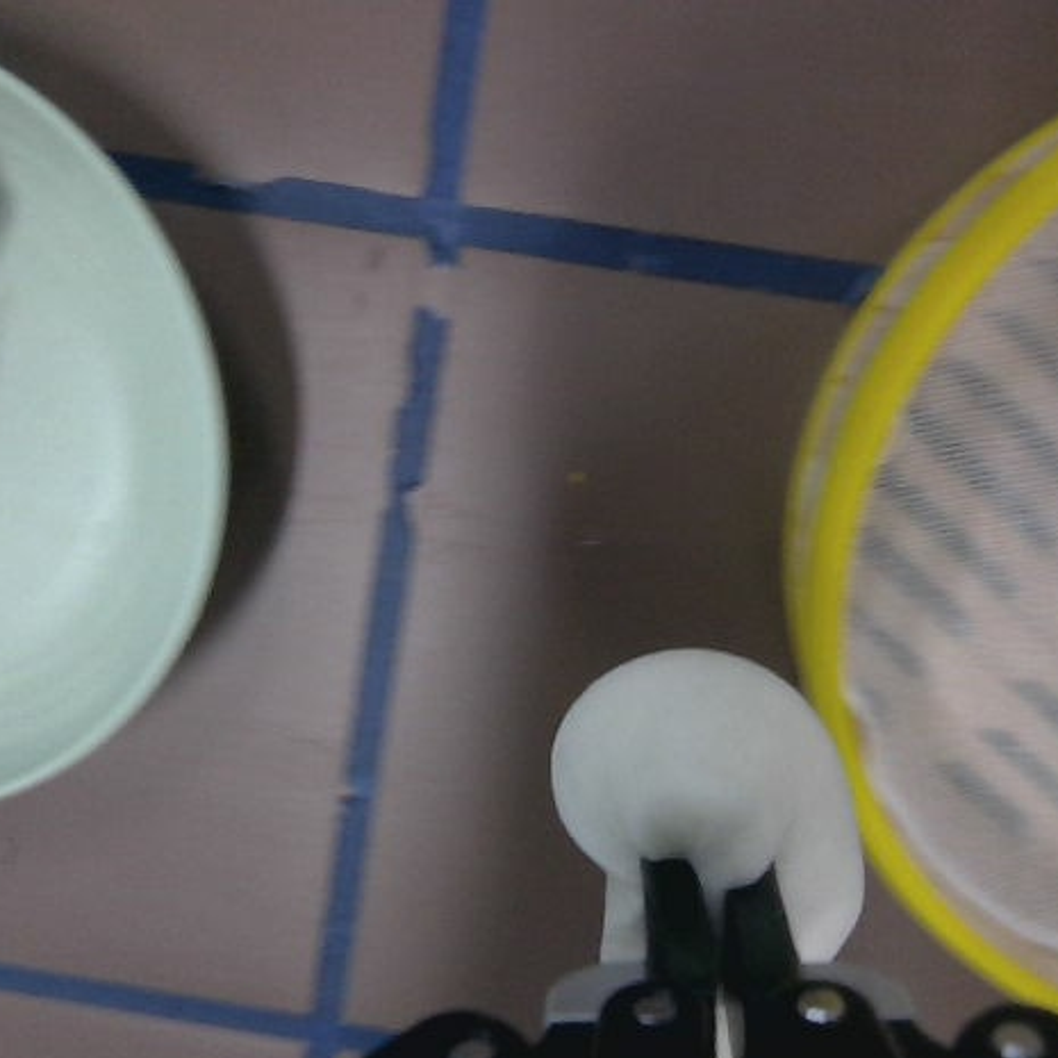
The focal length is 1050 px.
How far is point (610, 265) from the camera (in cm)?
26.2
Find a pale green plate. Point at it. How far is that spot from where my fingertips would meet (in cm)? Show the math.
Where the fingertips would meet: at (706, 928), depth ≈ 16.0 cm
Pale green plate: at (60, 449), depth ≈ 27.7 cm
Ahead = object depth - fingertip depth = 27.7 - 16.0 = 11.7 cm
Right of the fingertips ≈ -16.1 cm
Down from the fingertips ≈ -8.4 cm
Distance = √(ahead² + right² + down²) = √(11.7² + (-16.1)² + (-8.4)²) = 21.6 cm
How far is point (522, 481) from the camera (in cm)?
27.6
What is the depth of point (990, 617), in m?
0.248
